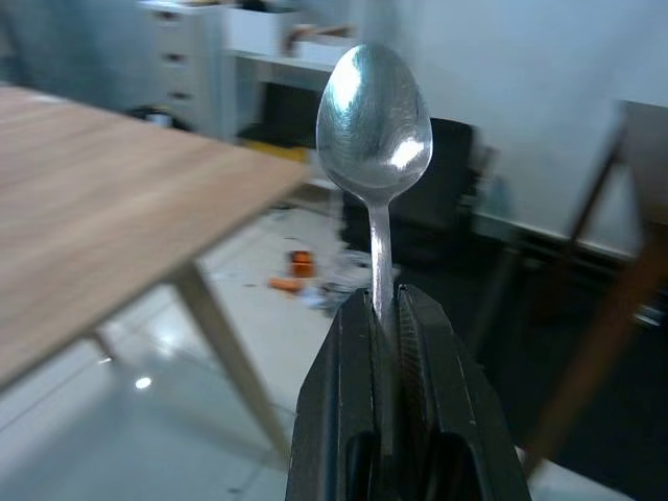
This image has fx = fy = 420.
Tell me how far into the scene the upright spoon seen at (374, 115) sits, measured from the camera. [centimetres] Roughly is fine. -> approx. 13cm
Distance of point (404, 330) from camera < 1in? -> no
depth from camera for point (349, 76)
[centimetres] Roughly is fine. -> approx. 14cm
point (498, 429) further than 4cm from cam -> yes
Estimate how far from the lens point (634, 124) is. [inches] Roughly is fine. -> approx. 31in
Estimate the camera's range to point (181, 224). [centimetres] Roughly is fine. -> approx. 42cm
